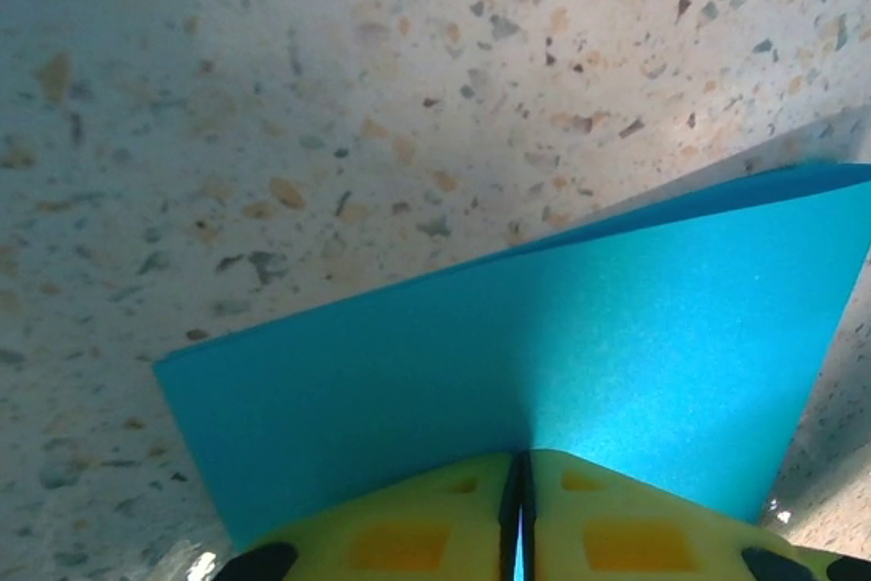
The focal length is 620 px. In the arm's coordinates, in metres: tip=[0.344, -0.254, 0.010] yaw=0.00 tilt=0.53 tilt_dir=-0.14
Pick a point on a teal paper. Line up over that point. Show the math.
Teal paper: pixel (651, 342)
Where the gripper would land: (513, 477)
Offset right in the picture ~ 0.021 m
Offset up in the picture ~ 0.020 m
Picture right, in the arm's axes = (cos(yaw), sin(yaw)) = (cos(0.00), sin(0.00)) = (1.000, 0.000)
Picture up, in the arm's axes = (-sin(yaw), cos(yaw)) = (0.000, 1.000)
Move = offset right * picture right + offset up * picture up = 0.021 * (1.000, 0.000) + 0.020 * (0.000, 1.000) = (0.021, 0.020) m
New position = tip + move = (0.344, -0.254) + (0.021, 0.020) = (0.365, -0.234) m
Distance to move = sqrt(0.021**2 + 0.020**2) = 0.029 m
Lined up before the move (within 0.02 m)? 0.029 >= 0.02, so no
